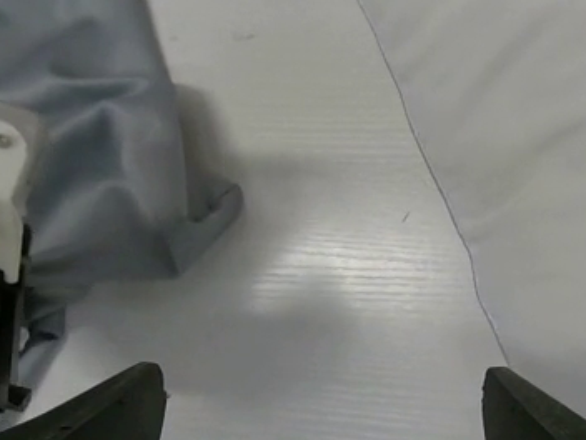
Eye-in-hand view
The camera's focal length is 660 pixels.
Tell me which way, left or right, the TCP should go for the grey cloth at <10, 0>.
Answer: left
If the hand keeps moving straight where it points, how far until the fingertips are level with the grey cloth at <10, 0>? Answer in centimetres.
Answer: 35.0
